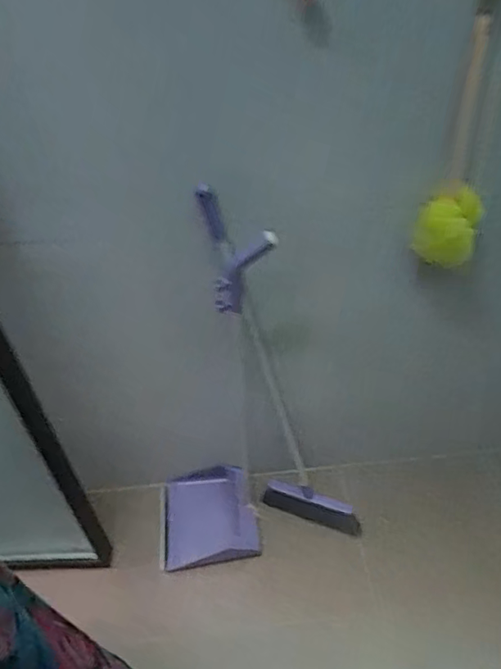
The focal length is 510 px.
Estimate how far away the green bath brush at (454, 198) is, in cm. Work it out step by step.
Opposite edges: (492, 11), (426, 264)
Real size across the line of sight ≈ 42.0 cm
Size in pixels = √((492 − 426)² + (264 − 11)²) = 261 px
Distance from the camera = focal length × real size ÷ size in pixels = 510 × 42.0 ÷ 261 = 82.1 cm
